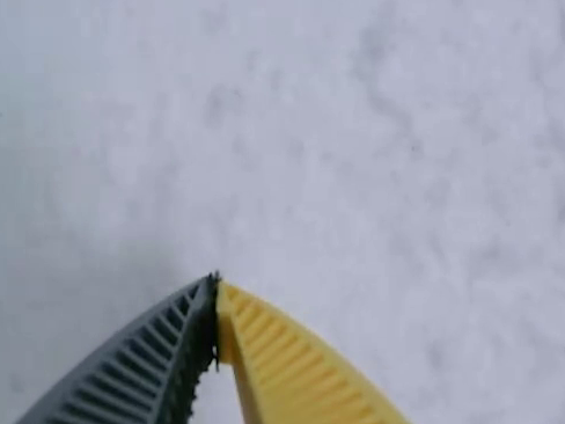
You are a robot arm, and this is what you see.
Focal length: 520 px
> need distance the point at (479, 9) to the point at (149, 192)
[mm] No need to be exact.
roughly 127mm
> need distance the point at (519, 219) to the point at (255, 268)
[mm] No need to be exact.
roughly 80mm
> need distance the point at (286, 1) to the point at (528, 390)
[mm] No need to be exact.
roughly 146mm
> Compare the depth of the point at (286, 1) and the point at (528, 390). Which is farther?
The point at (286, 1) is the more distant one.
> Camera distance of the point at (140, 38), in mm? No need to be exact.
The camera is 191mm from the point at (140, 38).
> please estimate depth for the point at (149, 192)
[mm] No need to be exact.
Roughly 174mm.
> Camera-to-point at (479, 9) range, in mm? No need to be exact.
Close to 181mm.
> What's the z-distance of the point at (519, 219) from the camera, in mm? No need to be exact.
That's 161mm.
